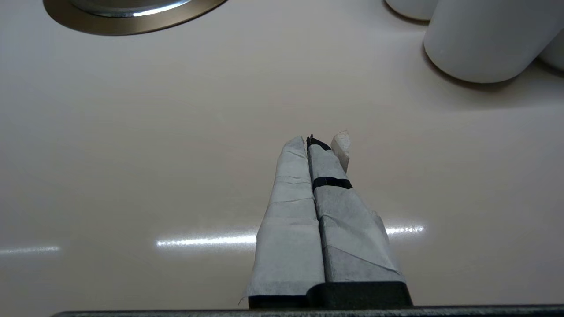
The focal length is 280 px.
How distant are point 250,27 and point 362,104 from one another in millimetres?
143

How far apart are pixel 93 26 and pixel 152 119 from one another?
0.16 m

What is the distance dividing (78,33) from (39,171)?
0.17 m

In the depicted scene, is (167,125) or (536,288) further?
(167,125)

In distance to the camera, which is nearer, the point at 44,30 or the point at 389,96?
the point at 389,96

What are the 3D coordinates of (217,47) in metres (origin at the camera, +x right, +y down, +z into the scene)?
(-0.063, -0.105, 0.265)

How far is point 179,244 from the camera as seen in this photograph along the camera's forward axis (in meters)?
0.16

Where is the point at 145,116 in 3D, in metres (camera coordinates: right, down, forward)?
(-0.108, -0.033, 0.219)

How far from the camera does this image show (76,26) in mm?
293

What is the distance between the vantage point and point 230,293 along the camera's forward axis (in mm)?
148

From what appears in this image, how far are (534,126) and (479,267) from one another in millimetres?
121

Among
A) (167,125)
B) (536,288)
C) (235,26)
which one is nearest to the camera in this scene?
(536,288)

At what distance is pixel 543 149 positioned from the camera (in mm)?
190

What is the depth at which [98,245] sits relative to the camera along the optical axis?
16.5 centimetres

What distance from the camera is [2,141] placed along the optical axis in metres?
0.21

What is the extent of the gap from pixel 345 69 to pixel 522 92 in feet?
0.45

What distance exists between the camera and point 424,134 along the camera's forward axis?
0.20 m

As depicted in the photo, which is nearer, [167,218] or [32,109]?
[167,218]

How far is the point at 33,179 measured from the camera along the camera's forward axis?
0.19 metres

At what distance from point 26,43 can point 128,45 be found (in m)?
0.11

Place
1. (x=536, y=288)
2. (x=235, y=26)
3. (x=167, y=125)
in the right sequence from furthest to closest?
(x=235, y=26) → (x=167, y=125) → (x=536, y=288)

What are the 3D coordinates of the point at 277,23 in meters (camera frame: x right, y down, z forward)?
(-0.006, -0.136, 0.282)

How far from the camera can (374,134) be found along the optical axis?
20.2 cm
